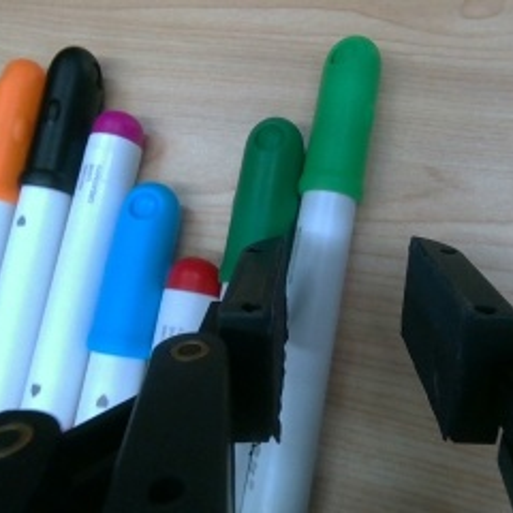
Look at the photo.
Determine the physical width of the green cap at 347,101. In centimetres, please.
Around 1.5 cm, I'd say.

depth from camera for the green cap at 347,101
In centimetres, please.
Estimated at 12.1 cm.

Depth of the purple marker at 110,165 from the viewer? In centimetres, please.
13.1 cm from the camera.

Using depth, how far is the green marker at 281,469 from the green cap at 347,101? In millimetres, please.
~92 mm

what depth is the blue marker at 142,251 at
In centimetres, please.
It's about 12.2 cm away.

